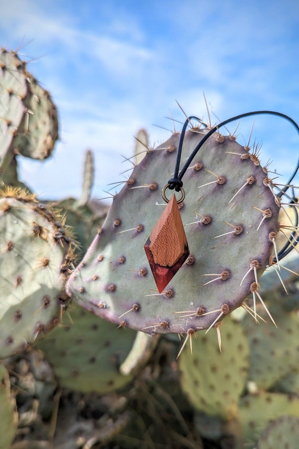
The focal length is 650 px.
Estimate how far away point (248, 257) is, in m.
0.30
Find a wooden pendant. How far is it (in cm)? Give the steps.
Pixel: (167, 245)
Edge pixels: (160, 292), (173, 194)
Span in pixels = √((173 − 160)² + (292 − 194)²) = 99 px
Physical span ≈ 4.5 cm
Depth = focal length × physical span ÷ span in pixels = 650 × 4.5 ÷ 99 = 29.5 cm
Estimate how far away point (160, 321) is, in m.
0.32
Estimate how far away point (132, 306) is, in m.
0.33
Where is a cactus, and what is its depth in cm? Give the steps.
Pixel: (209, 230)
Edge pixels: (102, 316), (259, 165)
Span in pixels = √((259 − 102)² + (316 − 165)²) = 218 px
Physical span ≈ 10.6 cm
Depth = focal length × physical span ÷ span in pixels = 650 × 10.6 ÷ 218 = 31.6 cm
